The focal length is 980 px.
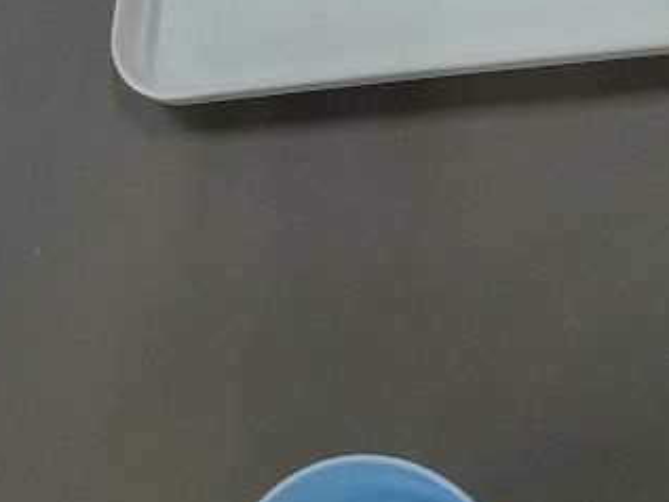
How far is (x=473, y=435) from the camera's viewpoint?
1.039 ft

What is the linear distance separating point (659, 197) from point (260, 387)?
0.15 metres

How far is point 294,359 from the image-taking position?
0.34m

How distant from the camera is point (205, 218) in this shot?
1.220ft

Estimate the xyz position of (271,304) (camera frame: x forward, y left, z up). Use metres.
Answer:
(0.352, 0.023, -0.019)

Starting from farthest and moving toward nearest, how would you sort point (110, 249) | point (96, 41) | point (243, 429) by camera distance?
point (96, 41), point (110, 249), point (243, 429)

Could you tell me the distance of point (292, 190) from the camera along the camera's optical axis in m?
0.36

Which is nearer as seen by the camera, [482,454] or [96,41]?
[482,454]

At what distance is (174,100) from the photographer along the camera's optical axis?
382 mm

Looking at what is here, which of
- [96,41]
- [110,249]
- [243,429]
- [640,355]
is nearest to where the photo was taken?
[640,355]

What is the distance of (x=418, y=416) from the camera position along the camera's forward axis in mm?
324

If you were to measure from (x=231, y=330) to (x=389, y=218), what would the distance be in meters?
0.07

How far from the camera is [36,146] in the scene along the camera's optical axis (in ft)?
1.34

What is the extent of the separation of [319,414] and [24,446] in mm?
116

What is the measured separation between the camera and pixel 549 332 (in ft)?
1.05

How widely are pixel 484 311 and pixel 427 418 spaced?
0.132 ft

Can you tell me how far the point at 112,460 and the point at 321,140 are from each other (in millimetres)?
140

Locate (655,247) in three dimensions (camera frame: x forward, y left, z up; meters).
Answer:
(0.317, -0.103, 0.001)

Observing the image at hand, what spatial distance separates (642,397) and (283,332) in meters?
0.12

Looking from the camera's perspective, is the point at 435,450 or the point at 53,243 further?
the point at 53,243

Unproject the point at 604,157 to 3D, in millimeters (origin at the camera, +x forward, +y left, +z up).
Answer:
(331, -91, 32)

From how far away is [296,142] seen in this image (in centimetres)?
36.9
